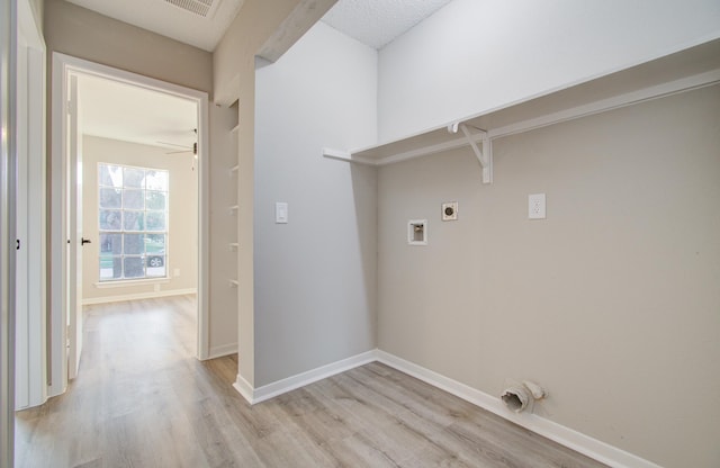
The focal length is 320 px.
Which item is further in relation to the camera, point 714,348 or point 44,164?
point 44,164

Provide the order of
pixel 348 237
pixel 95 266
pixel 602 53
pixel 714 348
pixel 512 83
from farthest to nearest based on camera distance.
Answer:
pixel 95 266 → pixel 348 237 → pixel 512 83 → pixel 602 53 → pixel 714 348

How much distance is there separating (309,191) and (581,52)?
169 cm

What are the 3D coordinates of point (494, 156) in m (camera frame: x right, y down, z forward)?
(0.77, -0.44, 1.83)

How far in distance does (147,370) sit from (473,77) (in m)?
3.10

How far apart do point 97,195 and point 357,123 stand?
15.1 feet

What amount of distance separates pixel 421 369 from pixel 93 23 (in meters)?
3.31

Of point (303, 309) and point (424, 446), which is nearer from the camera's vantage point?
point (424, 446)

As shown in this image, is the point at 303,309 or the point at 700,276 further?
the point at 303,309

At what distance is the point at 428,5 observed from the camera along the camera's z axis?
221cm

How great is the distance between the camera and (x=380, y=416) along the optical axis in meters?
1.78

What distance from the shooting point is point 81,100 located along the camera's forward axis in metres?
3.49

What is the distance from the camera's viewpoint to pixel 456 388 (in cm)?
202

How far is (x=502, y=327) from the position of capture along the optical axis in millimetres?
1811

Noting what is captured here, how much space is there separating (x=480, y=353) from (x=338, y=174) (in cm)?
153

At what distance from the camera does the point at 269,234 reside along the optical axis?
2.02 metres

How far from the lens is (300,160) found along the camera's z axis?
2.17 metres

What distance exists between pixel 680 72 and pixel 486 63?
1.00m

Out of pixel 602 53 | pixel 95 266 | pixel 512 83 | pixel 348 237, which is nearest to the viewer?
pixel 602 53

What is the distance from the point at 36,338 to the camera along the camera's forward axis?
75.6 inches

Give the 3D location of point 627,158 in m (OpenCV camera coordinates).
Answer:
(1.16, -0.33, 1.38)

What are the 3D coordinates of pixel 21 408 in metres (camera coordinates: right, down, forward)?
(-1.96, 1.02, 1.85)

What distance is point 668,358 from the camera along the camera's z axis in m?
1.28
